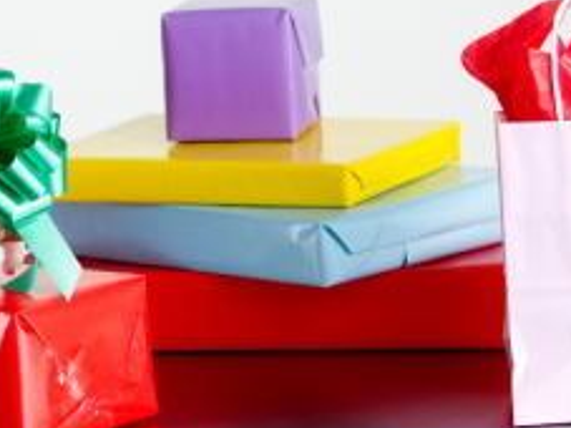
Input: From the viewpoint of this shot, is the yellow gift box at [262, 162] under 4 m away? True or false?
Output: true
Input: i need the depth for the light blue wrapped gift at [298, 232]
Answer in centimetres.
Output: ~155.0 cm
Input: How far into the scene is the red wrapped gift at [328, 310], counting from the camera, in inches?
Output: ~64.7 in
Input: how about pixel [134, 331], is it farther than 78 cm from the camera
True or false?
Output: true
